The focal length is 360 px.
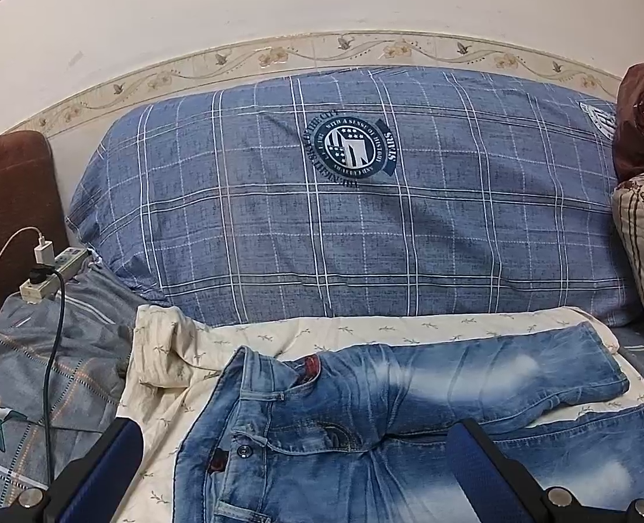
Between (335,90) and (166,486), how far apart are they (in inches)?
26.61

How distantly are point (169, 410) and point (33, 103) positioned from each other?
1075 millimetres

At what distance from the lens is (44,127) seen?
2.685 ft

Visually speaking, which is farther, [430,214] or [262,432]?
[430,214]

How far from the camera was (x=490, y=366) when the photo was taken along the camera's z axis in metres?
0.459

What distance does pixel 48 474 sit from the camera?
0.262m

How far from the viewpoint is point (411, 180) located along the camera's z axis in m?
0.596

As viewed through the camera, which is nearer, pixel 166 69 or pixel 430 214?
pixel 430 214

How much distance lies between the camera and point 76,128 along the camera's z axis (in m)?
0.830

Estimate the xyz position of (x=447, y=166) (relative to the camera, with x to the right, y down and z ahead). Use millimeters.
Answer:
(220, -171, 593)

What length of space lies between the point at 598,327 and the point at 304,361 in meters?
0.517

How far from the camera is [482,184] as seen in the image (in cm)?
58.9

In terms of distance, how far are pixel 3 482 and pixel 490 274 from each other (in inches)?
30.51

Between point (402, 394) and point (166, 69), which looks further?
point (166, 69)

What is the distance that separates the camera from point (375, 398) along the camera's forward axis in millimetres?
366

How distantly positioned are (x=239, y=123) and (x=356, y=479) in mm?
589

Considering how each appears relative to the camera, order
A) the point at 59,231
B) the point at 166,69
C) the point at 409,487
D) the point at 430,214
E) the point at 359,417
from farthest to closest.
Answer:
the point at 59,231 > the point at 166,69 > the point at 430,214 > the point at 359,417 > the point at 409,487

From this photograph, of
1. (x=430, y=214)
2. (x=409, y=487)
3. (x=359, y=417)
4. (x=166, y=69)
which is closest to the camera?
(x=409, y=487)

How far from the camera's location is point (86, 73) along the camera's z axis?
77.3 cm

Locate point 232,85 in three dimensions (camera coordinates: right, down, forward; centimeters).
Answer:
(-21.3, -45.2, 81.1)

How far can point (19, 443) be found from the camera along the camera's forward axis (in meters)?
0.266

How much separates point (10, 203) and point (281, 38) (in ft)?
2.668

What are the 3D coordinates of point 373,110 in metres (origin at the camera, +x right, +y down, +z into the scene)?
(0.095, -0.274, 0.602)
